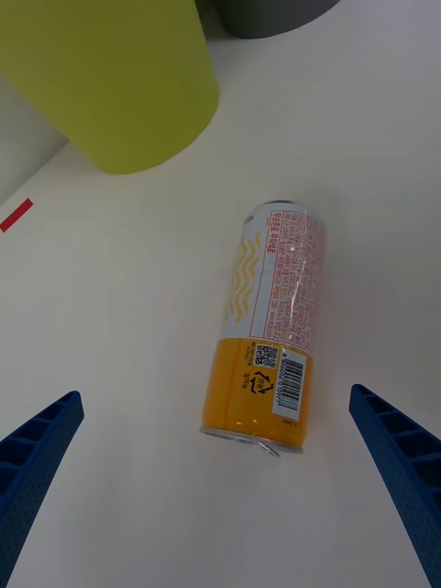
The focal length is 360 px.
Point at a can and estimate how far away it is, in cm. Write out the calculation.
Pixel: (270, 331)
Edges: (223, 318), (313, 333)
Span in the image = sqrt((313 - 223)^2 + (333 - 318)^2) = 91 px
Actual span: about 4.8 cm
Depth = focal length * actual span / span in the image = 360 * 4.8 / 91 = 19.0 cm
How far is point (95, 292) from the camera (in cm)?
30.6
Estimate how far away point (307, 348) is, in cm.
18.2
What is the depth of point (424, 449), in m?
0.104
